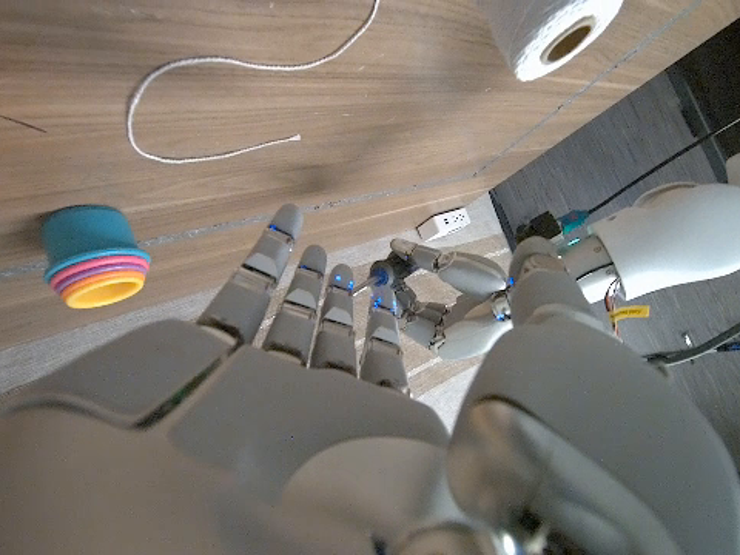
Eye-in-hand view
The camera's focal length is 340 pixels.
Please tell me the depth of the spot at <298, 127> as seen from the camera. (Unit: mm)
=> 304 mm
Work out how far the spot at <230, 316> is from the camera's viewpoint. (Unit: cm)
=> 8.9 cm
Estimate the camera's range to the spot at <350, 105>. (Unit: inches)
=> 12.2 in
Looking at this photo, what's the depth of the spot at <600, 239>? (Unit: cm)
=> 31.3 cm
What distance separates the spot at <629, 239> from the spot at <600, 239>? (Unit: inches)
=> 0.8 in
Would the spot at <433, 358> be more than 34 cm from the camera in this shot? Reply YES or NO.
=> YES
